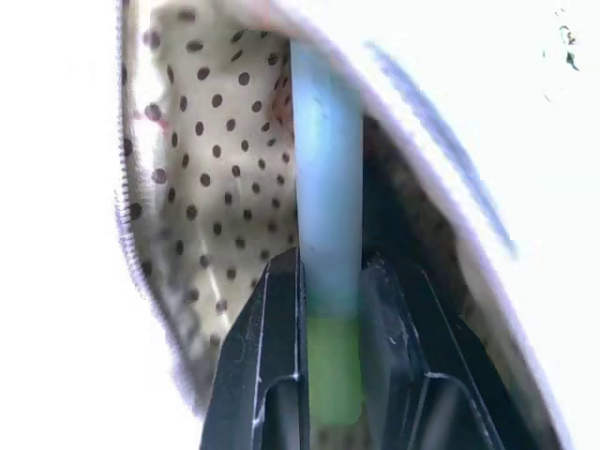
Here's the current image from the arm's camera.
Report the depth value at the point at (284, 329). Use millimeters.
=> 64mm.
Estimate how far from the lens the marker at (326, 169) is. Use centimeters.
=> 7.7cm.
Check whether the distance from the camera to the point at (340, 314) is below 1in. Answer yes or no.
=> No.
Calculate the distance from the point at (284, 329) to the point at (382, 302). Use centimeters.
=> 1.9cm.
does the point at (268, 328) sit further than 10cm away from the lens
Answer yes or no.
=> No.
